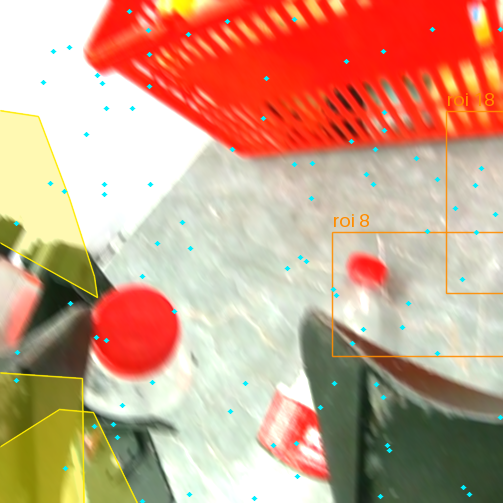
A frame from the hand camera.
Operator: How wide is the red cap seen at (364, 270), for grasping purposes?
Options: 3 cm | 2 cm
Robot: 3 cm
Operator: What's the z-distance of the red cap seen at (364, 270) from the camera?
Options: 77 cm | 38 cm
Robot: 38 cm
